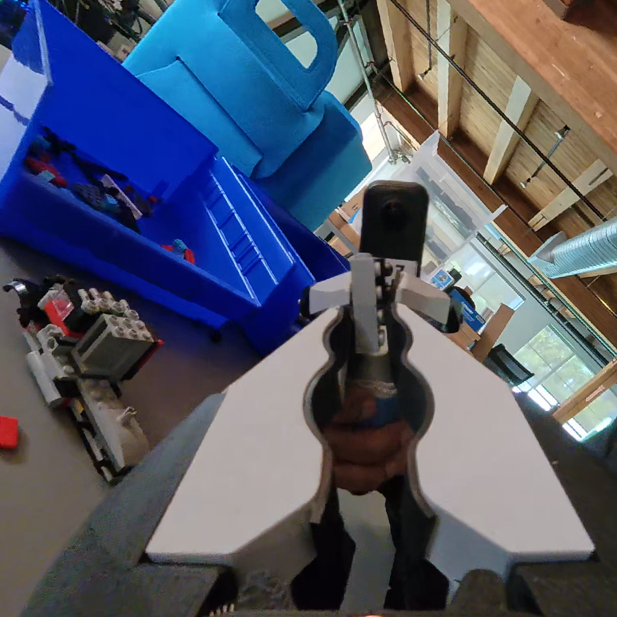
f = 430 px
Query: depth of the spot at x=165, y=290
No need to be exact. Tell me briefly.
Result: It's roughly 37cm from the lens.
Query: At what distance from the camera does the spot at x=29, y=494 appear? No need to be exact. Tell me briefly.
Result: About 19cm from the camera.
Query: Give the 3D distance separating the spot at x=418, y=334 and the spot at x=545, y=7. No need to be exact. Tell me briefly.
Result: roughly 443cm
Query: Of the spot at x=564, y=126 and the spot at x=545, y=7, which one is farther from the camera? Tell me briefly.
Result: The spot at x=564, y=126.
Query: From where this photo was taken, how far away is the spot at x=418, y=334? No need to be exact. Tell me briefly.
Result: 11cm, roughly.
